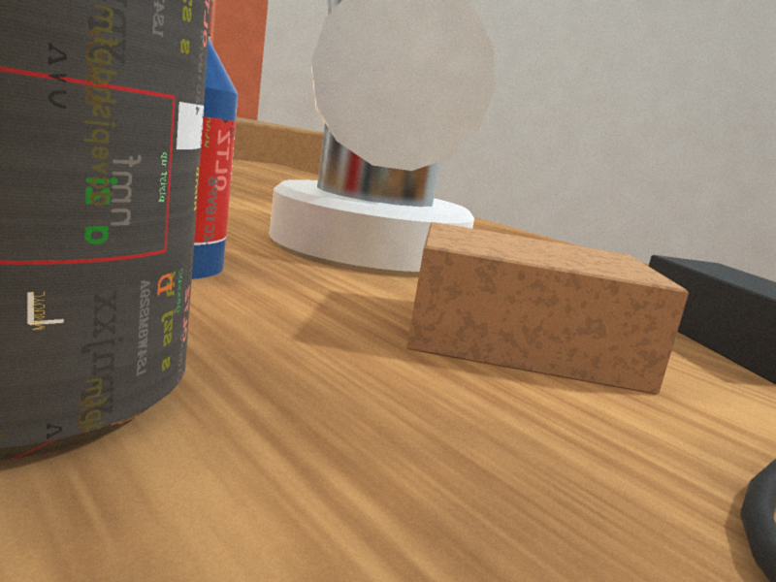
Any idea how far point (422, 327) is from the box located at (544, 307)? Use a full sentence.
Point (422, 327) and the box located at (544, 307) are 4.2cm apart.
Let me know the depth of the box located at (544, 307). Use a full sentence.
The distance from the camera to the box located at (544, 307) is 19.8cm.
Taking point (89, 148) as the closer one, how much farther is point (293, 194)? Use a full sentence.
How much farther point (293, 194) is than point (89, 148) from the camera: 21.6cm.
